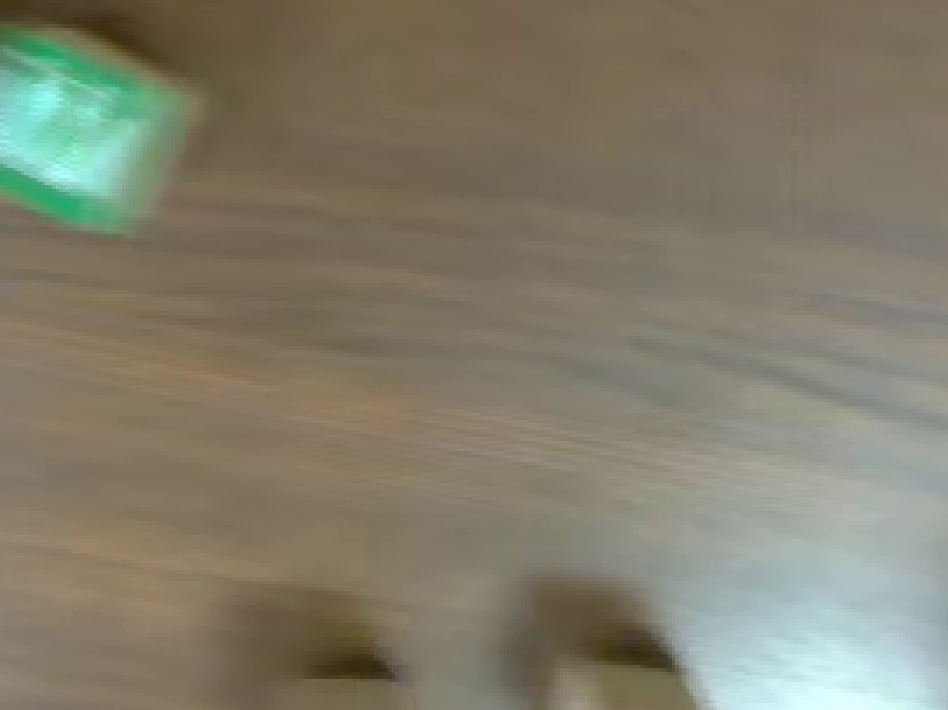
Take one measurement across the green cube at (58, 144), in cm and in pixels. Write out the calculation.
Actual size: about 3.5 cm
Opposite edges: (30, 209), (104, 42)
Size in the image = sqrt((104 - 30)^2 + (209 - 42)^2) = 183 px
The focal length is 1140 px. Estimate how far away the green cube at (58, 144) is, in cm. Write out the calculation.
Distance = focal length * actual size / size in the image = 1140 * 3.5 / 183 = 21.8 cm
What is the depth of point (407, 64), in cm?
24.4
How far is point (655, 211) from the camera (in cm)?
25.2
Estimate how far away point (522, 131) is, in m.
0.25
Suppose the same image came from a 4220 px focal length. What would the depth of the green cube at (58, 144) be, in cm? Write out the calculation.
Distance = focal length * actual size / size in the image = 4220 * 3.5 / 183 = 80.7 cm
